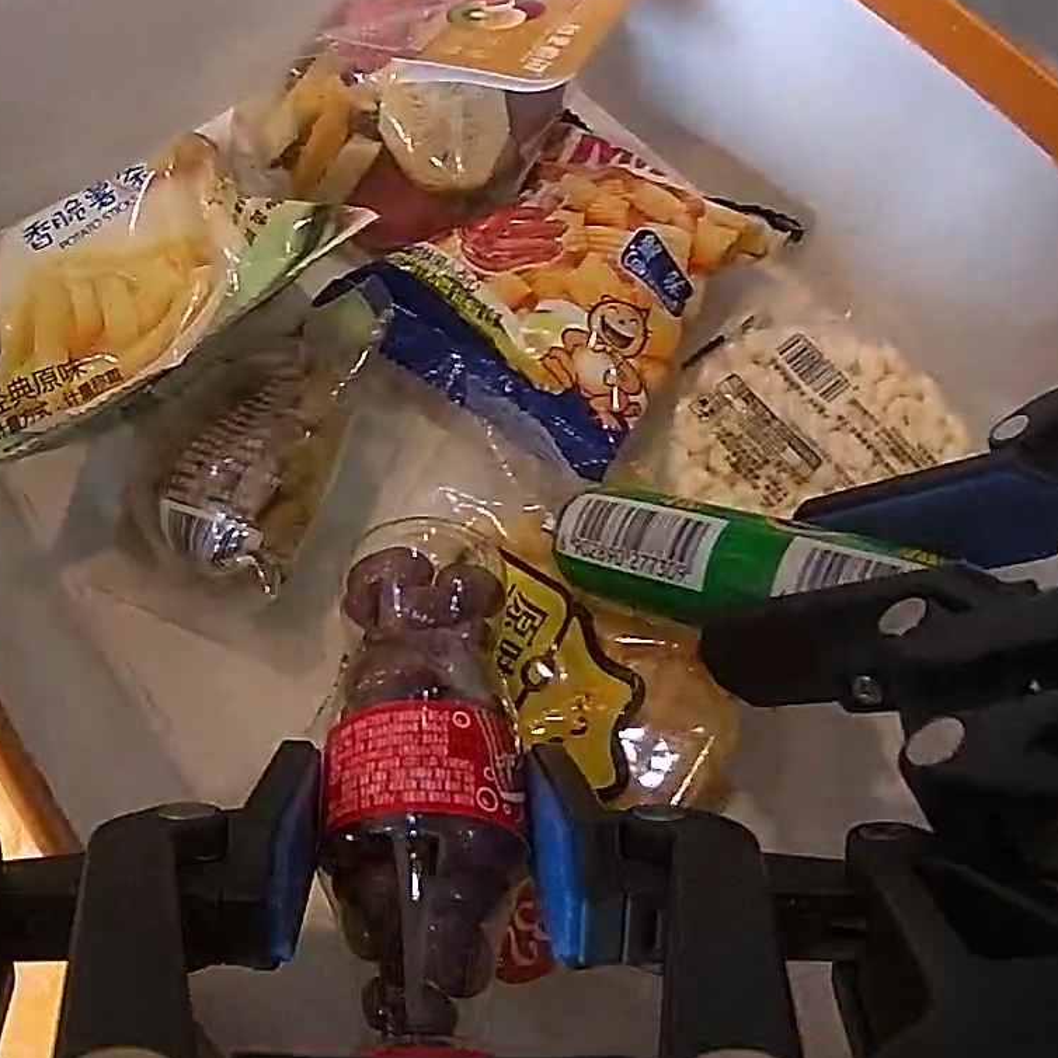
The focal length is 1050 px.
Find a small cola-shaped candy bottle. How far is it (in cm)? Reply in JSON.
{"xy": [421, 721], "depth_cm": 13.5}
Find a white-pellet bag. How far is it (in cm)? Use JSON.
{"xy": [807, 413], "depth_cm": 22.1}
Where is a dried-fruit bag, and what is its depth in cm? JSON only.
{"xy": [442, 62], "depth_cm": 21.5}
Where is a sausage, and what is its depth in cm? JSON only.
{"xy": [709, 546], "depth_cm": 16.2}
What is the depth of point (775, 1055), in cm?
6.1
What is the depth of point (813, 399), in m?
0.222
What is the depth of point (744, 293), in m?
0.237
